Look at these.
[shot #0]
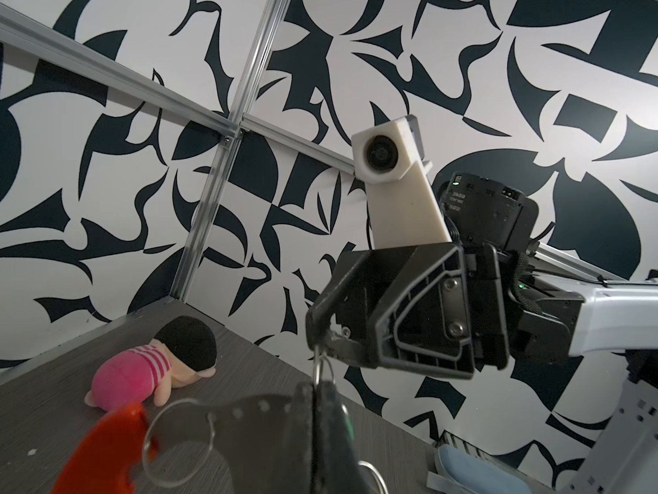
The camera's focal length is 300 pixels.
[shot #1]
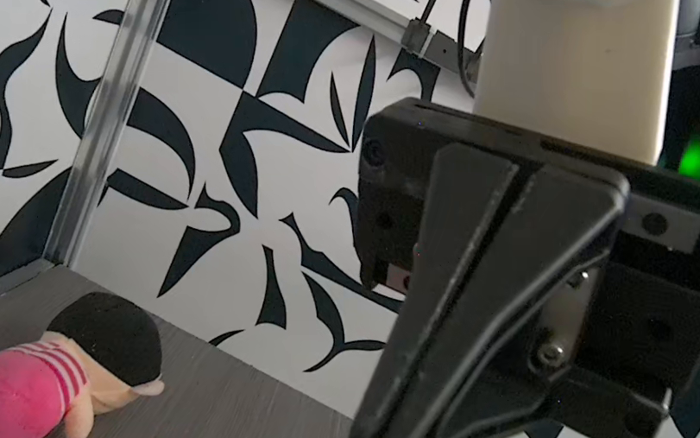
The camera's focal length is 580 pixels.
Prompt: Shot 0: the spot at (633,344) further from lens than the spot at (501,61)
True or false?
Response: False.

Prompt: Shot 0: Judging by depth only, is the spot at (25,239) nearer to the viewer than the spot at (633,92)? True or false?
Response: True.

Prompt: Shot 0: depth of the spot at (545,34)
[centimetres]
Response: Roughly 61.6 cm.

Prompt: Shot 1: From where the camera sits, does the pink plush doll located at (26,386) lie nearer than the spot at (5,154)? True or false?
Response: True.

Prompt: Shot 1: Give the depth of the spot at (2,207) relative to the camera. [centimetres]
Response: Roughly 65.2 cm.

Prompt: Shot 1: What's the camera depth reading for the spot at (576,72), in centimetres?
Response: Roughly 14.3 cm.

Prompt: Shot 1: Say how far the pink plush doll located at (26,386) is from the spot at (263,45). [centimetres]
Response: Roughly 47.6 cm.

